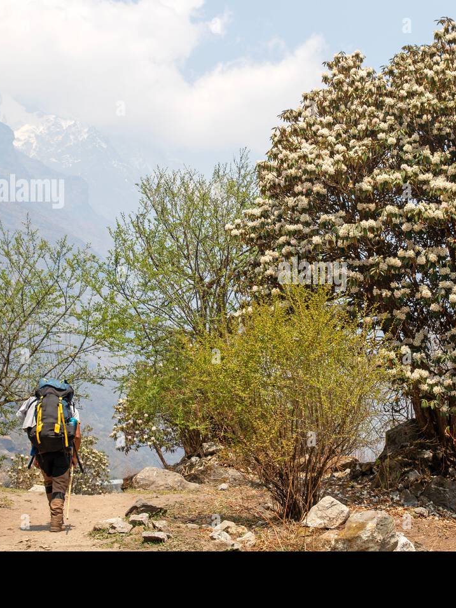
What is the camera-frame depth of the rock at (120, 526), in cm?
942.2
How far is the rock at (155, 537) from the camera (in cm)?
854.7
